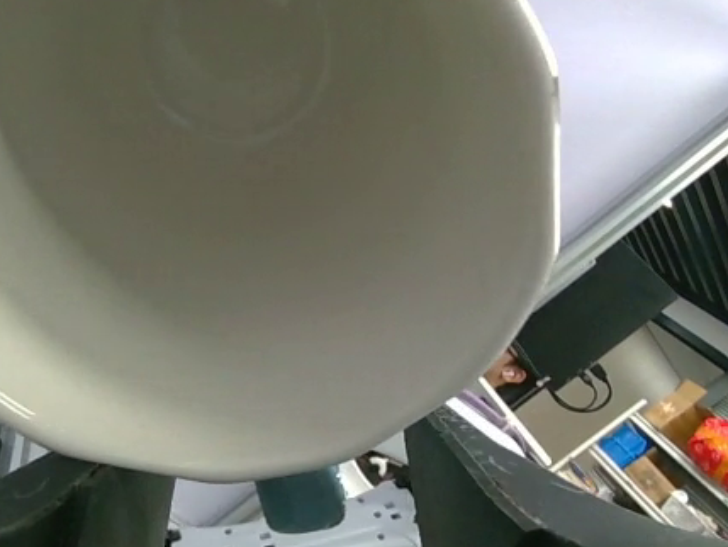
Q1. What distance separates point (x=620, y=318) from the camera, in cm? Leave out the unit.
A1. 94.3

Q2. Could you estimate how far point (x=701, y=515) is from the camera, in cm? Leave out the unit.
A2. 255.7

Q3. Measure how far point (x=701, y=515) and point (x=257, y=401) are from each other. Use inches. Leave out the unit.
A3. 115.3

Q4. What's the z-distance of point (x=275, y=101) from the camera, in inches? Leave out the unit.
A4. 3.5

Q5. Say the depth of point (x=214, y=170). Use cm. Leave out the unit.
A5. 9.1

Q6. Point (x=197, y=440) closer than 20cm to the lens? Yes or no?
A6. yes

